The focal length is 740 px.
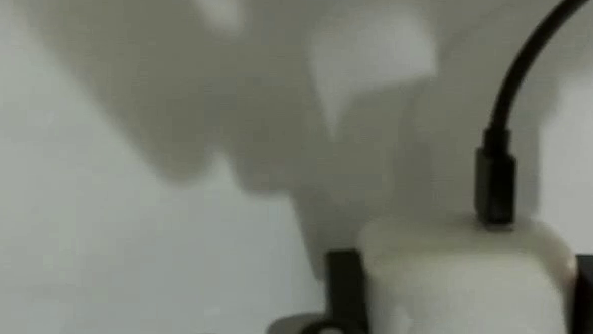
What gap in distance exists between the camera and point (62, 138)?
0.547ft

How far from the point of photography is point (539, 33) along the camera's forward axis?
180 millimetres

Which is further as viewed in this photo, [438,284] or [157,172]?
[157,172]

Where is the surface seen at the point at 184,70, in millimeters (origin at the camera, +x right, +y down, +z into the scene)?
(-25, -21, 170)

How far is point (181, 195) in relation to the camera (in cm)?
17.2

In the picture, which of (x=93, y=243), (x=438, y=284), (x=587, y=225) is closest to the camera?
(x=438, y=284)

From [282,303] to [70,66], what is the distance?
72mm

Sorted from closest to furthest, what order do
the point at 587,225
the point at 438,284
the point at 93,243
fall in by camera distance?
the point at 438,284 < the point at 93,243 < the point at 587,225

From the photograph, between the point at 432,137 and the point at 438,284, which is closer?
the point at 438,284

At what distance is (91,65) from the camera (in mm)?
166

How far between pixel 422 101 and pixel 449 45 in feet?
0.050

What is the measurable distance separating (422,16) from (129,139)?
7.5cm

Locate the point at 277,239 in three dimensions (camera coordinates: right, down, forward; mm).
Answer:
(-4, 18, 176)

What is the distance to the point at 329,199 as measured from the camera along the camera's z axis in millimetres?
178

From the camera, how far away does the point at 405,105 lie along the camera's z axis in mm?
180

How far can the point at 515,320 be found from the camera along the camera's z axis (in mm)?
152

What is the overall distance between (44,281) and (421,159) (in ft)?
0.305

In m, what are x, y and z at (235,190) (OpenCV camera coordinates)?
(-0.014, 0.006, 0.173)

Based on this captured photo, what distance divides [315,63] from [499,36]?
4.8 cm

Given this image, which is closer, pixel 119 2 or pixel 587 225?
pixel 119 2

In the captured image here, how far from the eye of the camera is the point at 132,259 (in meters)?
0.171

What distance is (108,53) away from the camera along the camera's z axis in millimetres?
167

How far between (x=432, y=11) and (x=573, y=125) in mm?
48
